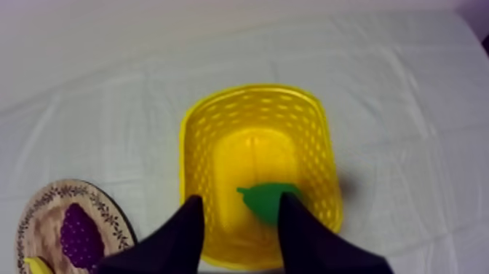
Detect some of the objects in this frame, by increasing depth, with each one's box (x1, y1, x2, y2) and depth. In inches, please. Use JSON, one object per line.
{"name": "purple toy grapes", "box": [60, 203, 104, 273], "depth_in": 14.0}
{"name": "green toy vegetable", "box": [236, 183, 302, 226], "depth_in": 15.0}
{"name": "round wooden plate", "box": [15, 179, 136, 274], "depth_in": 16.0}
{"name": "yellow plastic basket", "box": [180, 85, 343, 270], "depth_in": 17.3}

